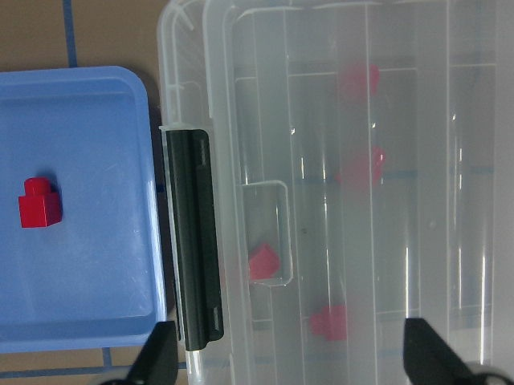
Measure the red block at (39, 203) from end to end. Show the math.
True span ≈ 5.7 cm
Endpoints: (36, 176), (42, 227)
Span in pixels = √((42 − 36)² + (227 − 176)²) = 51 px
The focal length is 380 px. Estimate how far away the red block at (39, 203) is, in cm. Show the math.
Distance = focal length × true span / span in pixels = 380 × 5.7 / 51 = 42.5 cm
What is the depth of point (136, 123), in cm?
41.6
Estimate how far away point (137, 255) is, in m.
0.441
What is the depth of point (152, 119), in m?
0.410
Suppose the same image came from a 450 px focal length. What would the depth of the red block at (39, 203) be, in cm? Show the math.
Distance = focal length × true span / span in pixels = 450 × 5.7 / 51 = 50.3 cm
